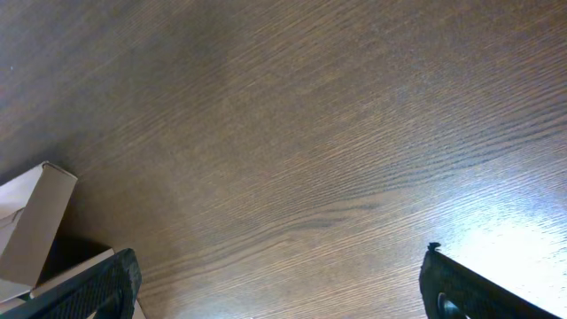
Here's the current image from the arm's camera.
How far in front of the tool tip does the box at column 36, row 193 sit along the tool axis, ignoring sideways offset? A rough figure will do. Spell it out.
nineteen centimetres
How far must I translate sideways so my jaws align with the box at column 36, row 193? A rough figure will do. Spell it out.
left twenty-seven centimetres
